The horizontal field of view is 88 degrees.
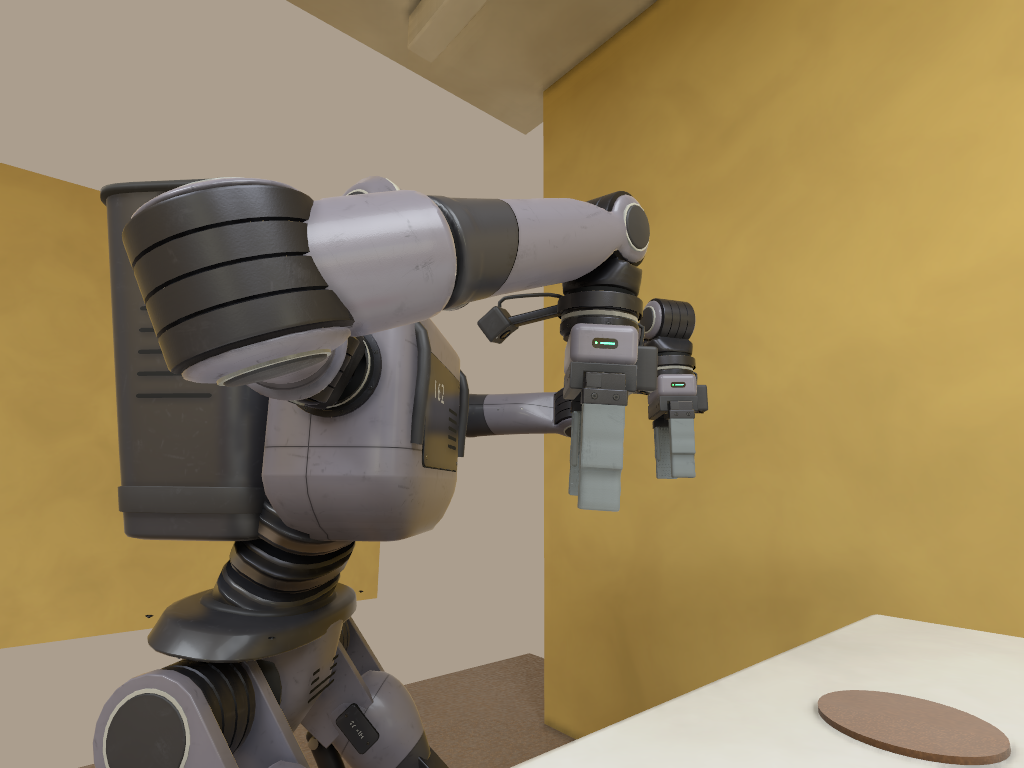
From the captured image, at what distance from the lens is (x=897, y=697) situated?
1.509ft

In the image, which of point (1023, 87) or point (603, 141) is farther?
point (603, 141)

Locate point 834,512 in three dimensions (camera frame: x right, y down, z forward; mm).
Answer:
(842, 335, 1396)

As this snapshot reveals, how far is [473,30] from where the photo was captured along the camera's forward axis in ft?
7.373

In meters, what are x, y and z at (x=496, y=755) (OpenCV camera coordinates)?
(-0.053, 1.265, 1.821)

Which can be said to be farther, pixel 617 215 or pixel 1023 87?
pixel 1023 87

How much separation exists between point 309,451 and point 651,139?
1.902m

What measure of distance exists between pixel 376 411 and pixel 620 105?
2.045m

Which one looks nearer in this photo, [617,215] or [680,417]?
[617,215]

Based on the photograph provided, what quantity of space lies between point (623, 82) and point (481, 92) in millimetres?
757

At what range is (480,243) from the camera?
11.92 inches

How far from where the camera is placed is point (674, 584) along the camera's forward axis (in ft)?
5.646

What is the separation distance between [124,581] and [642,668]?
10.624 ft

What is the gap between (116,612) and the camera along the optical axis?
10.723ft

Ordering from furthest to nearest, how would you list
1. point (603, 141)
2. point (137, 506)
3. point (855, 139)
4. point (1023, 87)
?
point (603, 141), point (855, 139), point (1023, 87), point (137, 506)

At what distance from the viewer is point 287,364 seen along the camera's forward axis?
24.5cm

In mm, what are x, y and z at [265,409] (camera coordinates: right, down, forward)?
(-311, 32, 674)

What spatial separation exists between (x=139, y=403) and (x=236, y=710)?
1.230ft

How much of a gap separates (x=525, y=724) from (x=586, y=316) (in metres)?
2.136

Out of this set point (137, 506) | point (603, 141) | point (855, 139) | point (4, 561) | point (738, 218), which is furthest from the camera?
point (4, 561)

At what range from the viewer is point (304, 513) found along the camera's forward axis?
0.623 metres

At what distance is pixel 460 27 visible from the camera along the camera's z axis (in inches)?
80.43

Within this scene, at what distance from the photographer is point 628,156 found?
6.926 ft
